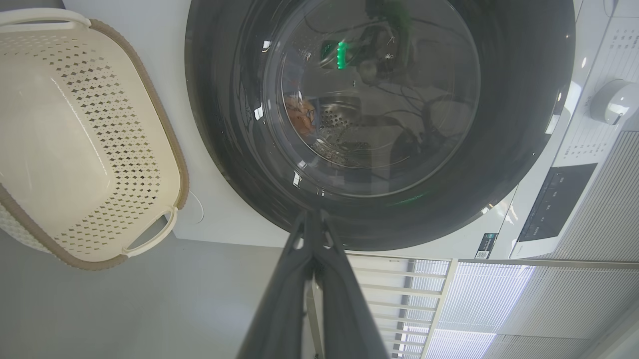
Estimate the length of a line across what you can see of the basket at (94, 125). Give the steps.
True size ≈ 30.6 cm
Endpoints: (94, 20), (94, 269)
Size in pixels = 269 - 20 = 249 px
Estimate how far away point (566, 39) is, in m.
0.24
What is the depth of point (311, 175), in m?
0.41
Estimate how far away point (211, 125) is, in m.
0.35
